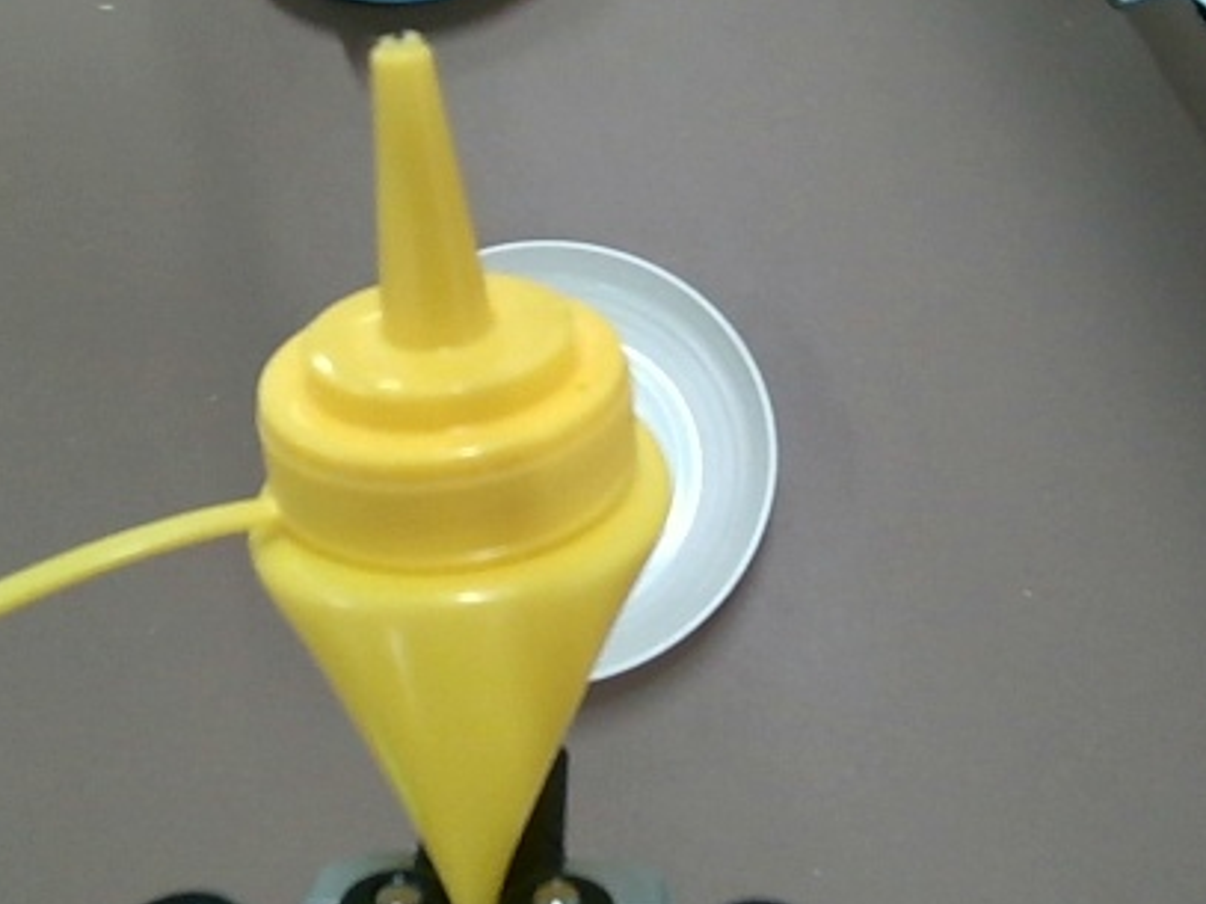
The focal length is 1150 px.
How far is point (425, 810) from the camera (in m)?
0.120
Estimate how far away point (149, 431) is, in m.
0.520
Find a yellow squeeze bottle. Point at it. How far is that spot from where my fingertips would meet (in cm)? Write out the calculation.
Where the fingertips would meet: pixel (513, 816), depth ≈ 16.4 cm
Yellow squeeze bottle: pixel (466, 475), depth ≈ 10.4 cm
Ahead = object depth - fingertip depth = 10.4 - 16.4 = -6.0 cm
Right of the fingertips ≈ 0.0 cm
Down from the fingertips ≈ -5.3 cm
Total distance = √(ahead² + right² + down²) = √((-6.0)² + 0.0² + (-5.3)²) = 8.0 cm
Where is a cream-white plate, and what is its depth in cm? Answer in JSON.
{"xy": [703, 401], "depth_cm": 50.0}
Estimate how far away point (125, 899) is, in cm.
44.3
